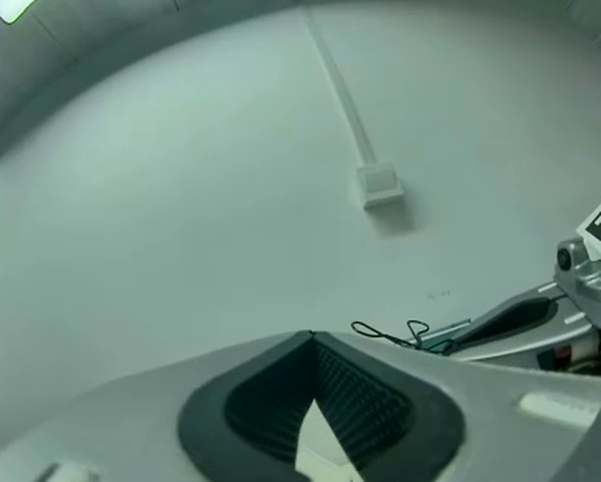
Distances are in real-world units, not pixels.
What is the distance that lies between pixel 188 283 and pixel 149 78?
29.86 inches

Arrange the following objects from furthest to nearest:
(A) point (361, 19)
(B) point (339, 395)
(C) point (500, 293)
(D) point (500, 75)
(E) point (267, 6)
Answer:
(E) point (267, 6) > (A) point (361, 19) > (D) point (500, 75) > (C) point (500, 293) > (B) point (339, 395)

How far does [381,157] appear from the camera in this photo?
1.671 ft

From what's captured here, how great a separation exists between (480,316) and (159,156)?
90.0cm

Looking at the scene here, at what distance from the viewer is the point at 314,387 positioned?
0.105 m

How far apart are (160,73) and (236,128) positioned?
460 millimetres

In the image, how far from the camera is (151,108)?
2.039ft

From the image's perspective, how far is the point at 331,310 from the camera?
0.468m

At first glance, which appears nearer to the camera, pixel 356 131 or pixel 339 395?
pixel 339 395

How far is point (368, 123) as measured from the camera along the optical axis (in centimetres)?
52.7

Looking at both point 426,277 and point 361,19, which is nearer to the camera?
point 426,277

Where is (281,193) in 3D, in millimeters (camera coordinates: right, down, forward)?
(-43, -107, 521)

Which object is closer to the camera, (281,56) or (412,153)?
(412,153)

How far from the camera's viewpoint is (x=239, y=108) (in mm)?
577

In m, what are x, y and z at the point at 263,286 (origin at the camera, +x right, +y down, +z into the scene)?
(-0.078, 0.097, 0.490)

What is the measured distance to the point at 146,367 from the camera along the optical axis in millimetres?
484

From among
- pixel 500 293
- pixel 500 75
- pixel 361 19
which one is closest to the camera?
pixel 500 293

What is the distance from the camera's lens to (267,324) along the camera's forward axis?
476 mm

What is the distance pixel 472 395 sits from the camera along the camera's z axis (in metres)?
0.049

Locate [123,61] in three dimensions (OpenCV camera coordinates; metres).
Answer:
(-0.788, -0.759, 0.710)

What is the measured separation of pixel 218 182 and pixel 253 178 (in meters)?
0.091

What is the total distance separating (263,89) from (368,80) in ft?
0.992

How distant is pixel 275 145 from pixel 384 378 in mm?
559
